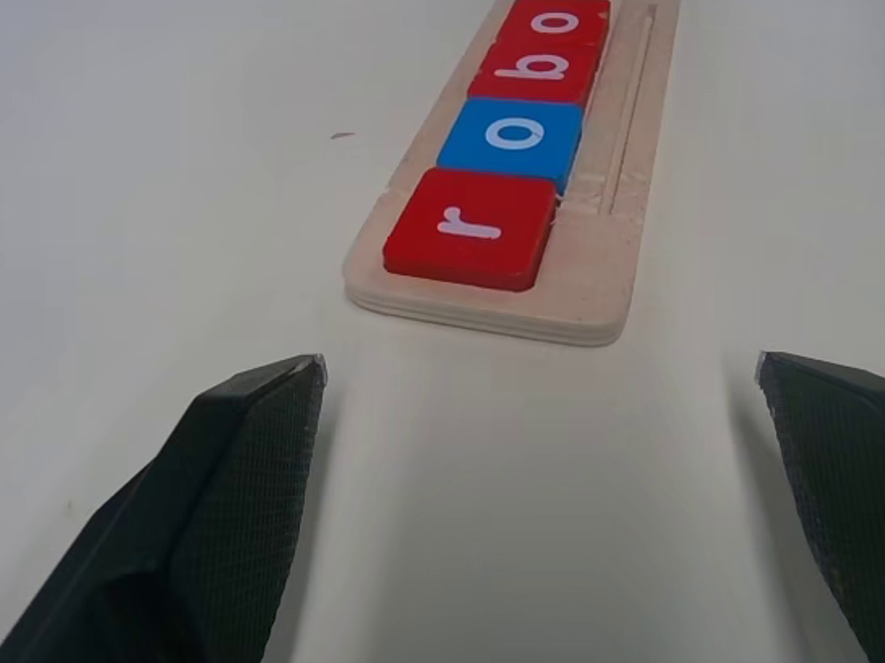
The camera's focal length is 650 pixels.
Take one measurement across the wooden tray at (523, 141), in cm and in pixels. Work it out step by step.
Real size: about 6.2 cm
Opposite edges: (424, 124), (653, 163)
Size in pixels = sqrt((653 - 424)^2 + (163 - 124)^2) = 232 px
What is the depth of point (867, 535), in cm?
7.5
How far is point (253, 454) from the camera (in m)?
0.08
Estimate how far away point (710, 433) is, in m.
0.11
